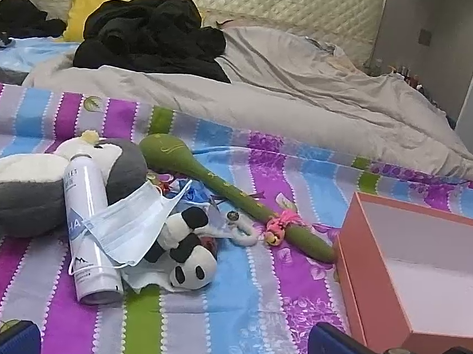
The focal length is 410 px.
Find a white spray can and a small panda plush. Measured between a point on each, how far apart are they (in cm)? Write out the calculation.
White spray can: at (95, 275), depth ≈ 50.1 cm
Small panda plush: at (193, 270), depth ≈ 53.5 cm
Offset across the image ≈ 12.2 cm
Depth offset = 53.5 - 50.1 = 3.4 cm
Straight-line distance = √(offset across the image² + depth offset²) = √(12.2² + 3.4²) = 12.7 cm
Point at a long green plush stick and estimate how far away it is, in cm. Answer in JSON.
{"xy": [165, 151], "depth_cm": 80.1}
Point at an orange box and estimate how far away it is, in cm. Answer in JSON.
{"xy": [429, 280], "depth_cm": 63.0}
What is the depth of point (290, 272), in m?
0.615
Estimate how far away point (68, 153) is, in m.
0.632
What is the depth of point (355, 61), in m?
1.980
